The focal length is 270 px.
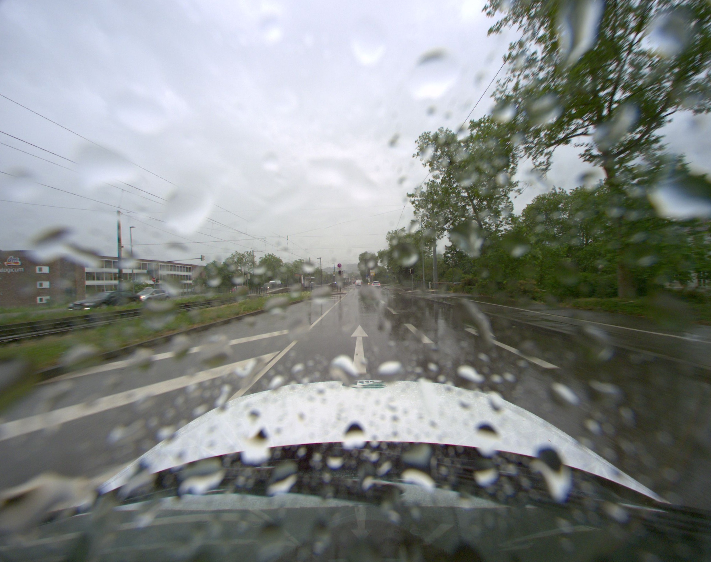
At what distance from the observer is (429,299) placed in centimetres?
1999

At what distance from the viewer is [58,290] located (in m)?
77.6

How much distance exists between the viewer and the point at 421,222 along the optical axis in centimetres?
2006

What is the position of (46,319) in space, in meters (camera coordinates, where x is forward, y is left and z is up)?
(12.05, 14.22, -1.77)

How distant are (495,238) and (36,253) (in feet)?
371

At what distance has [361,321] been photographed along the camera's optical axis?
10.4m

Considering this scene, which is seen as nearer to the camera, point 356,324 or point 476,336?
point 476,336

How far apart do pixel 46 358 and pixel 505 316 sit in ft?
40.3

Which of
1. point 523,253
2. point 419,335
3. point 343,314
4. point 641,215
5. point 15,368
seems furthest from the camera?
point 343,314

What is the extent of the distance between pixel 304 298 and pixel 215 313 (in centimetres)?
1010

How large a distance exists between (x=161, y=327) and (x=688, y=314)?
1531cm

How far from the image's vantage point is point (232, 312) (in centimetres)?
1196

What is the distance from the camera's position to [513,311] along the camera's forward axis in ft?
36.6

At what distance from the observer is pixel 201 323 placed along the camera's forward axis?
8.98 meters

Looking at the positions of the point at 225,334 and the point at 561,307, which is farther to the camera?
the point at 561,307

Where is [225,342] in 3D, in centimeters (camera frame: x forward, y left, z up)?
(702, 357, -165)

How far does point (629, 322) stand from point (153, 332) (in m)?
13.3

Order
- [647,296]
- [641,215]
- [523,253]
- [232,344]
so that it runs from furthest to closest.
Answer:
[523,253] → [641,215] → [647,296] → [232,344]

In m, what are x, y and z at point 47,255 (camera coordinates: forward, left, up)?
(74.97, 88.27, 6.69)

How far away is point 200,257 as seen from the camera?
38.5m

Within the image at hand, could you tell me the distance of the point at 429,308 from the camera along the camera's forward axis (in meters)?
36.8

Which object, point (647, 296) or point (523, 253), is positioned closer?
point (647, 296)

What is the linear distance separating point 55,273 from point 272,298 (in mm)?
100670
